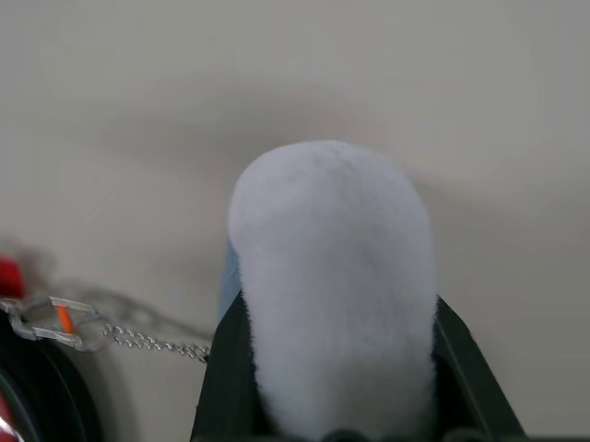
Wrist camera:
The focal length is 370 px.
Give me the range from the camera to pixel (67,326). 0.122 m
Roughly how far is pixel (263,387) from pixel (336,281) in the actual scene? 0.022 m
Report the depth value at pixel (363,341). 0.060 m
